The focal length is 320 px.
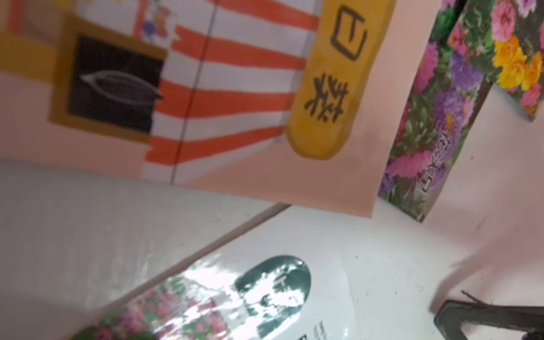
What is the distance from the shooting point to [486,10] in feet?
0.386

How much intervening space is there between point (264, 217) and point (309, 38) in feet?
0.161

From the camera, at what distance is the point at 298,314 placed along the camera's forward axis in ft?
0.380

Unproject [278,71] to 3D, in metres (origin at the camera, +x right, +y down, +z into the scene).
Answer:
(0.003, -0.024, 0.088)

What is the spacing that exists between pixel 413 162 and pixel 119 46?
0.333ft

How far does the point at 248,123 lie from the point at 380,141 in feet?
0.162

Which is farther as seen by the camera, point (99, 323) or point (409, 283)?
point (409, 283)

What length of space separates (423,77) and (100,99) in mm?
102

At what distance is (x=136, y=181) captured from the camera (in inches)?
3.25

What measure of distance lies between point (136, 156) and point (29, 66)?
2.2 cm

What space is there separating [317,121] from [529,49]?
120 mm

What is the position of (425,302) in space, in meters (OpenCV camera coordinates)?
(0.082, 0.067, 0.157)

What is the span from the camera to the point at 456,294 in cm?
17.2

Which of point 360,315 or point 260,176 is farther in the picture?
point 360,315

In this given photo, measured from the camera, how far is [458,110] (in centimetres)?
13.2

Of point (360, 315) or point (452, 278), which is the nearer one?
point (360, 315)

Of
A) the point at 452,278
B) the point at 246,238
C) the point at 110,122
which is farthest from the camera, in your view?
the point at 452,278

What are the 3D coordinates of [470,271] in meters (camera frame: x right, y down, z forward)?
(0.121, 0.058, 0.174)

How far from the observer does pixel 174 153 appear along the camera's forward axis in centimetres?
8.3

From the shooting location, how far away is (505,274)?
7.99 inches

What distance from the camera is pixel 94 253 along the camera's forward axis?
3.24 inches

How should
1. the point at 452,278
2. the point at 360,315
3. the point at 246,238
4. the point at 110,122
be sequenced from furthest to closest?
the point at 452,278, the point at 360,315, the point at 246,238, the point at 110,122

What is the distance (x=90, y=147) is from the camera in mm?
75
